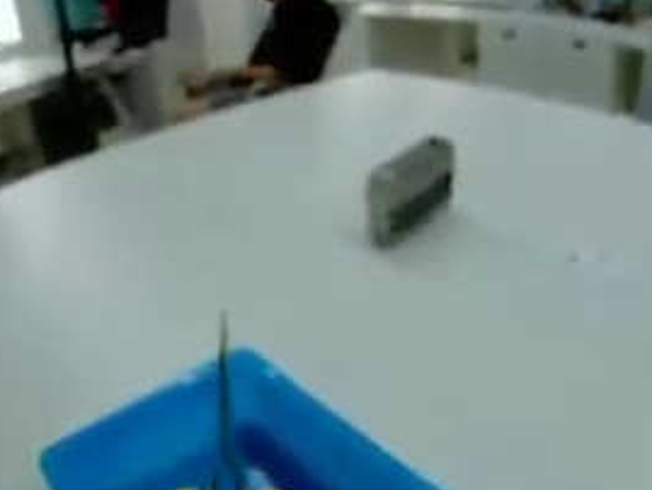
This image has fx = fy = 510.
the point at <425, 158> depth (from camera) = 45.8 cm
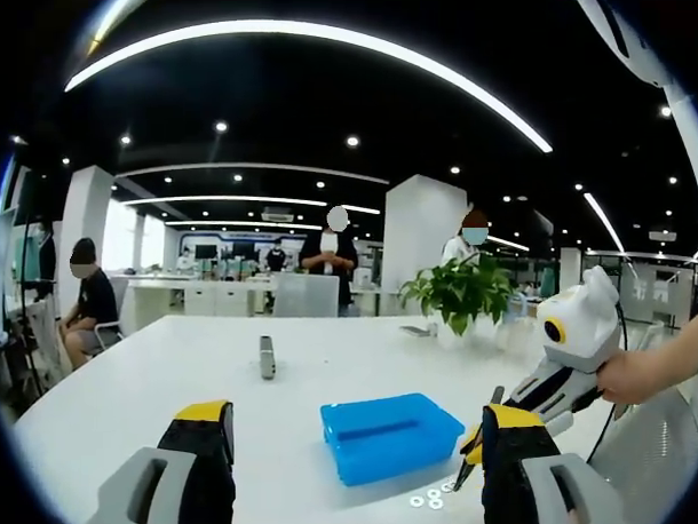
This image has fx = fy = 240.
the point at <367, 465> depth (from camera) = 18.7 cm
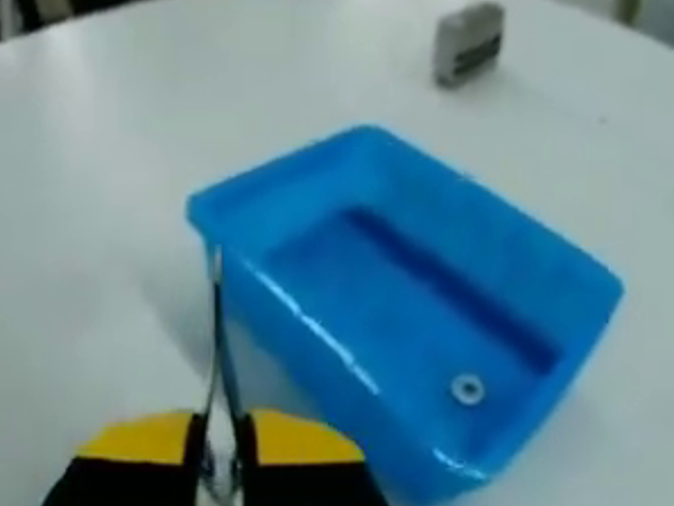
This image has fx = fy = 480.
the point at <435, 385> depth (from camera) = 20.6 cm
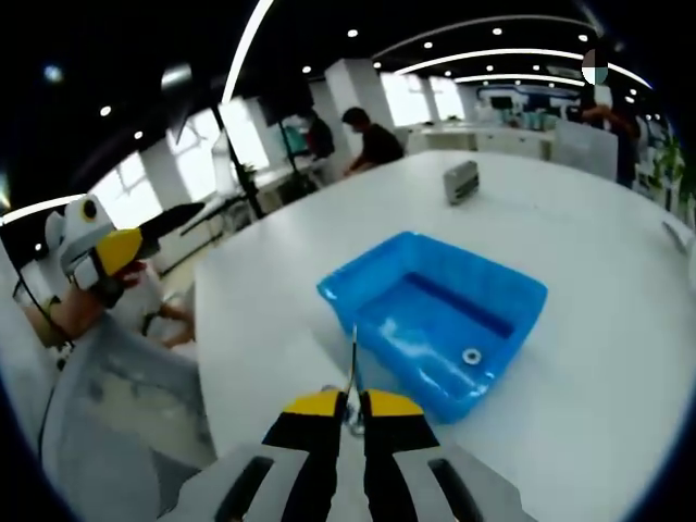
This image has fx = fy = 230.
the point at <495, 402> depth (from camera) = 12.6 cm
